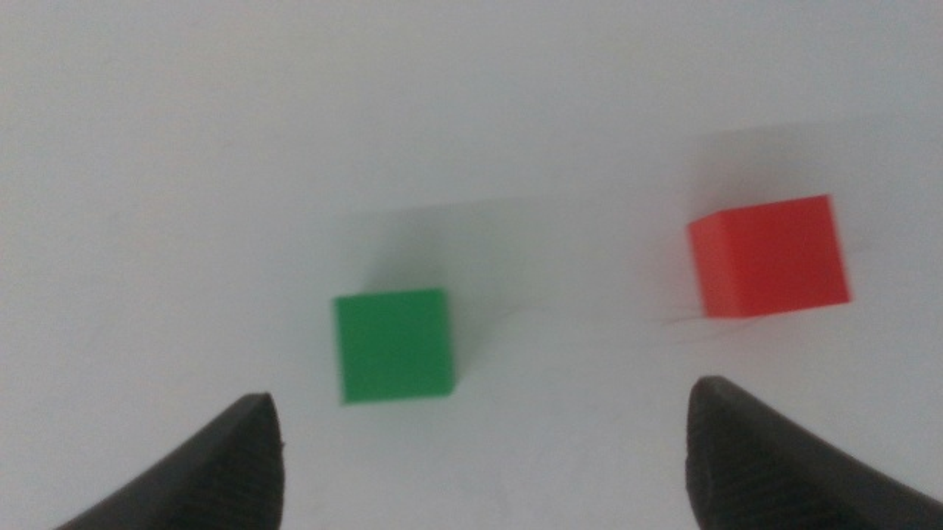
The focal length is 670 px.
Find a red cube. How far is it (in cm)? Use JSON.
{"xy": [768, 255], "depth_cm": 27.8}
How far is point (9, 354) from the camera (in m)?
0.351
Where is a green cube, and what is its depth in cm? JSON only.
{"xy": [394, 346], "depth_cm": 29.4}
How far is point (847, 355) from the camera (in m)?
0.331
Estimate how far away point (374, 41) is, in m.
0.359
